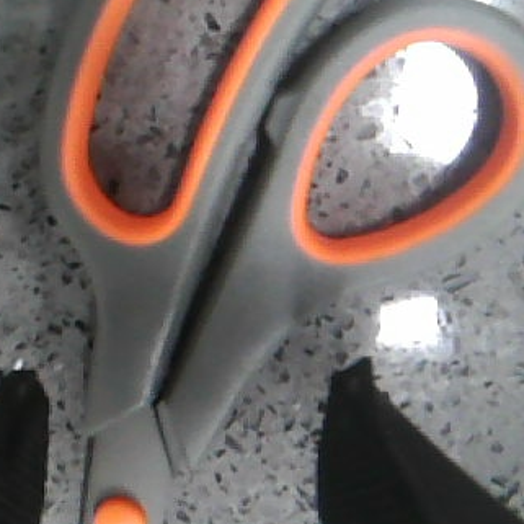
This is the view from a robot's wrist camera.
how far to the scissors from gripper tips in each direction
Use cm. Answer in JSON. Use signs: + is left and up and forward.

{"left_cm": -0.4, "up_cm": 1.1, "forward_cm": 2.7}

